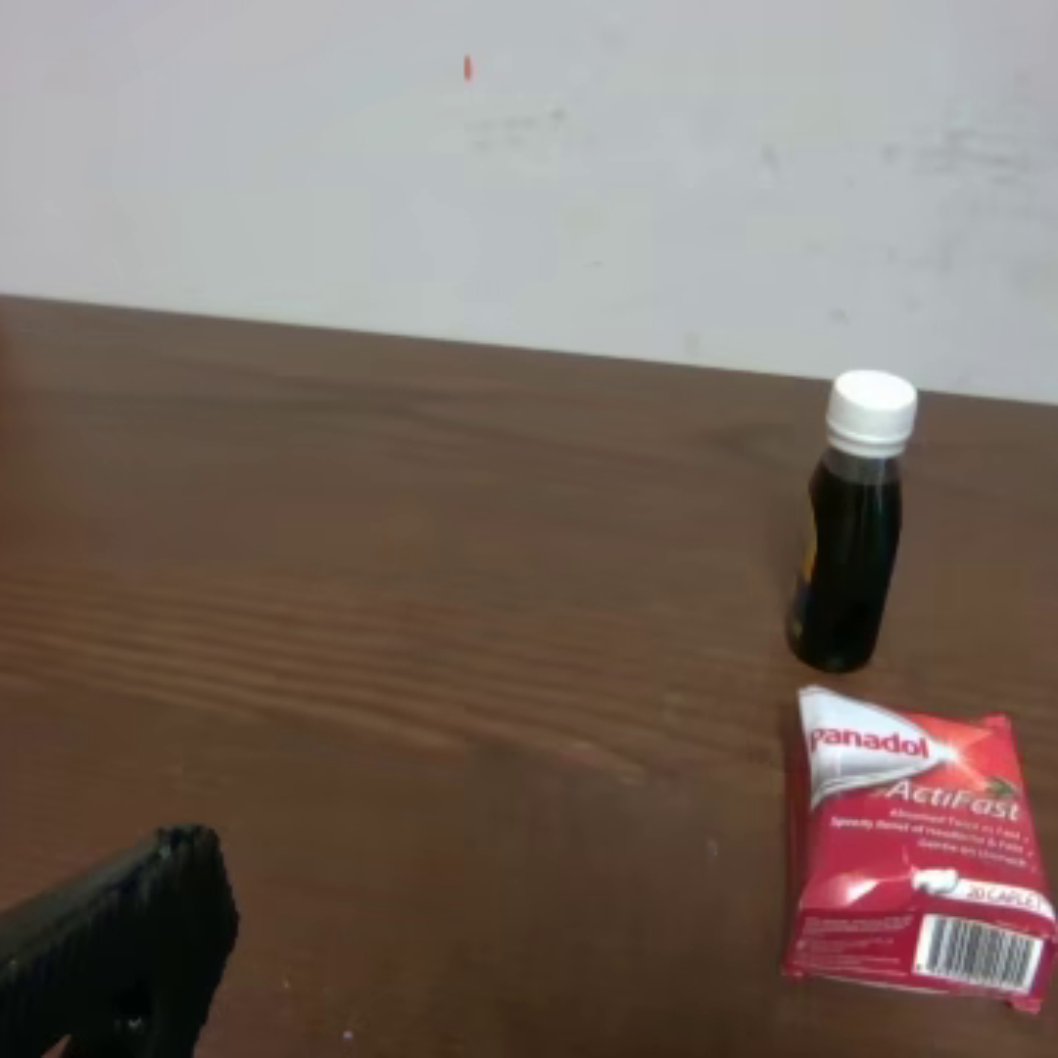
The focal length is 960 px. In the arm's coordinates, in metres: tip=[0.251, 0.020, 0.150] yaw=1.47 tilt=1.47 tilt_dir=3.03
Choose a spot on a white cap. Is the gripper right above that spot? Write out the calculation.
White cap: pixel (871, 398)
Going straight down, the gripper lands: below the image
Gap right in the image ≈ 0.075 m
Gap up in the image ≈ 0.234 m
Image right, in the arm's axes = (cos(yaw), sin(yaw)) = (cos(1.47), sin(1.47)) = (0.101, 0.995)
Image up, in the arm's axes = (-sin(yaw), cos(yaw)) = (-0.995, 0.101)
Move = gap right × image right + gap up × image up = 0.075 × (0.101, 0.995) + 0.234 × (-0.995, 0.101) = (-0.225, 0.098) m
Target = tip + move = (0.251, 0.020) + (-0.225, 0.098) = (0.026, 0.118) m
Length of the move = √((-0.225)² + 0.098²) = 0.245 m
Lined up (within 0.02 m)? 0.245 ≥ 0.02, so no
